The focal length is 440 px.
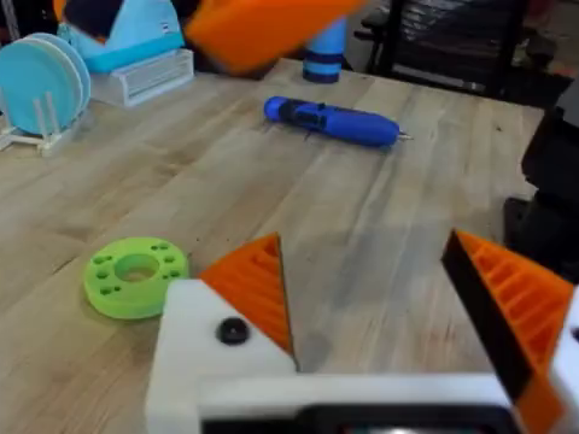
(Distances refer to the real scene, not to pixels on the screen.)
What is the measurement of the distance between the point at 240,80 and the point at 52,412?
0.699 m

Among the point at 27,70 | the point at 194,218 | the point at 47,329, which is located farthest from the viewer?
the point at 27,70

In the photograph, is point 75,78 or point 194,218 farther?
point 75,78

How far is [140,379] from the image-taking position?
1.034ft

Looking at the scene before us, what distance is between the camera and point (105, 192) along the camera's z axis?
0.503 m

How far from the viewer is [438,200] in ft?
1.850

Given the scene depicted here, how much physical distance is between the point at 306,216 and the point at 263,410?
1.383 ft

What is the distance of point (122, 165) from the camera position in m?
0.555

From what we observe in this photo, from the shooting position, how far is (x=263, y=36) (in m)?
0.123

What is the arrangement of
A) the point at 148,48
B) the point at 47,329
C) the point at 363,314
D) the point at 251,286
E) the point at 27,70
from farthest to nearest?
the point at 148,48, the point at 27,70, the point at 363,314, the point at 47,329, the point at 251,286

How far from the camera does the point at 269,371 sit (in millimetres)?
97

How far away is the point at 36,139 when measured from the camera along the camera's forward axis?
22.91 inches

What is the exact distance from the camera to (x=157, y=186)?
526 mm

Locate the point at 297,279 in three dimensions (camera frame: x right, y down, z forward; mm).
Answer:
(7, 59, 421)

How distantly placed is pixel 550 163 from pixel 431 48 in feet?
4.656

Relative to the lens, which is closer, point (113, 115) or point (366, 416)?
point (366, 416)

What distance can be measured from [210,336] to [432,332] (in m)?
0.321

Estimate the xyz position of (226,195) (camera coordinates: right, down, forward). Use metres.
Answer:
(-0.076, -0.025, 0.524)

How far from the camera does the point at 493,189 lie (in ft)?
1.974

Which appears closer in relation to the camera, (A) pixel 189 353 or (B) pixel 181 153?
(A) pixel 189 353

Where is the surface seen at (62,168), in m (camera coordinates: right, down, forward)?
(-0.287, -0.062, 0.538)

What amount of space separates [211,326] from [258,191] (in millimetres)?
433

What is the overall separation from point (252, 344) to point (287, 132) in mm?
604
